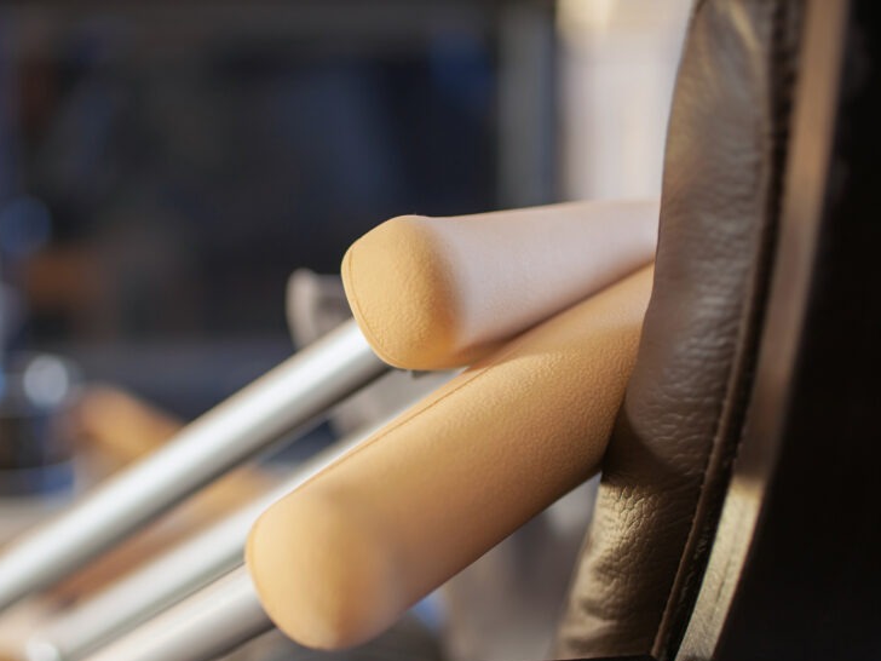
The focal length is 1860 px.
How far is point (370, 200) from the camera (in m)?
2.638
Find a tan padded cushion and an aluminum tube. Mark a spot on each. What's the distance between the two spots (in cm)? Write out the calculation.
Tan padded cushion: pixel (447, 476), depth ≈ 54.2 cm
Aluminum tube: pixel (163, 578), depth ≈ 72.0 cm
Offset across the image ≈ 10.9 cm
Depth offset = 72.0 − 54.2 = 17.8 cm
Straight-line distance = √(offset across the image² + depth offset²) = √(10.9² + 17.8²) = 20.9 cm
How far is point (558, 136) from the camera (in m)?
2.652
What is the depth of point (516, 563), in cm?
118.2
